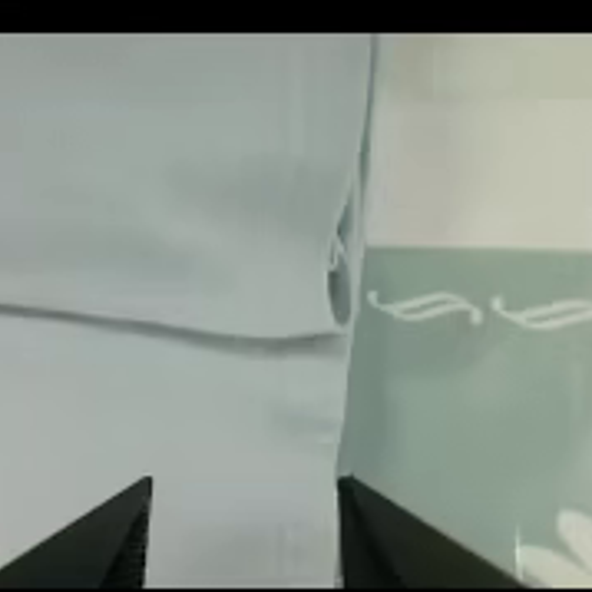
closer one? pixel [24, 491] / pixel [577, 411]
pixel [577, 411]
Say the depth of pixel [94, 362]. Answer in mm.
approx. 290 mm
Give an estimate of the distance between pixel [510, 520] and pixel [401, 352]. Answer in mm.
approx. 72 mm
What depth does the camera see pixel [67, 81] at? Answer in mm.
approx. 246 mm
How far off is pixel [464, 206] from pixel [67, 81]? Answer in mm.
approx. 131 mm
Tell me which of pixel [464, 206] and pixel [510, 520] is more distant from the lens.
pixel [510, 520]
